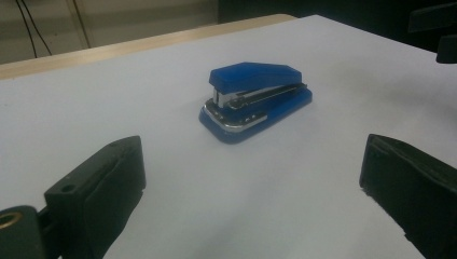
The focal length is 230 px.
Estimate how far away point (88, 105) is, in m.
0.248
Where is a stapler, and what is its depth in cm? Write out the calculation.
Pixel: (261, 91)
Endpoints: (200, 120), (294, 69)
Span in pixels = √((294 - 200)² + (120 - 69)²) = 107 px
Real span ≈ 11.7 cm
Distance from the camera = focal length × real span / span in pixels = 230 × 11.7 / 107 = 25.1 cm
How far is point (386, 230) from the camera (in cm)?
16.6
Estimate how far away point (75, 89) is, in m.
0.267
